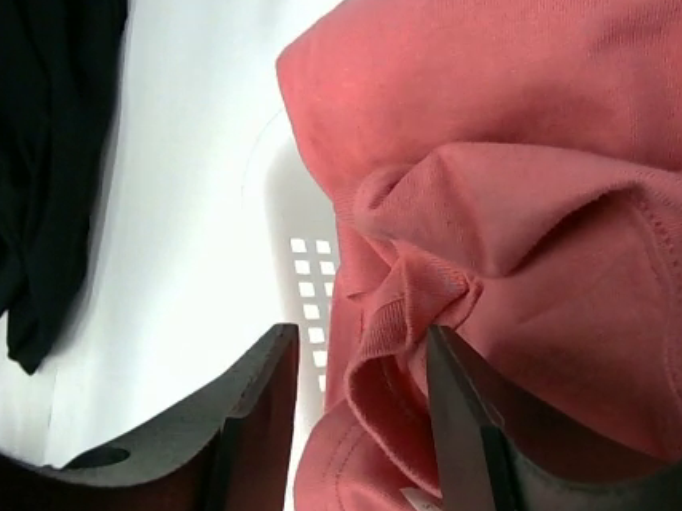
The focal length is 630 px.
**What depth would a depth sensor at the camera report for the surface at (277, 414)?**
11.1 cm

**So which is further, the surface at (15, 420) or the surface at (254, 43)?**
The surface at (15, 420)

**Depth to the surface at (235, 0), please.**
47.6 cm

**Which has the lower depth value, the surface at (551, 209) or the surface at (165, 229)?**
The surface at (551, 209)

**How far back from the lens is the surface at (99, 184)?**
55.3 cm

